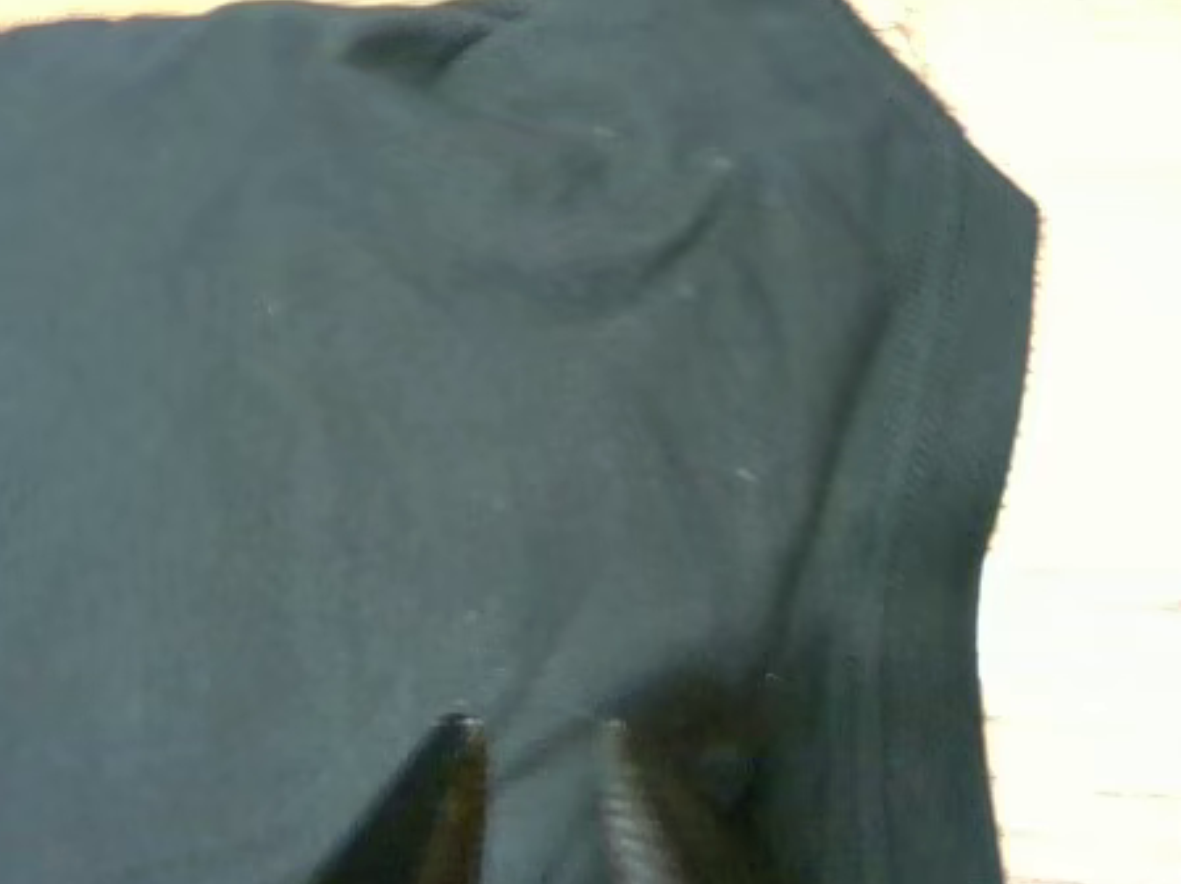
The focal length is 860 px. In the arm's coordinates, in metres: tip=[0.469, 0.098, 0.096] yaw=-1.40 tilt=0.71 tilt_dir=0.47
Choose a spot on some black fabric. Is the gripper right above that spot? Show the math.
Black fabric: at (351, 372)
Spot straight below the gripper: (652, 712)
Offset right in the image ≈ -0.078 m
Offset up in the image ≈ 0.087 m
Image right, in the arm's axes = (cos(yaw), sin(yaw)) = (cos(-1.40), sin(-1.40)) = (0.170, -0.985)
Image up, in the arm's axes = (-sin(yaw), cos(yaw)) = (0.985, 0.170)
Move = offset right · image right + offset up · image up = -0.078 · (0.170, -0.985) + 0.087 · (0.985, 0.170) = (0.072, 0.092) m
Goal = tip + move = (0.469, 0.098) + (0.072, 0.092) = (0.541, 0.190) m
Length of the move = √(0.072² + 0.092²) = 0.117 m
Lined up (within 0.02 m)? 0.117 ≥ 0.02, so no
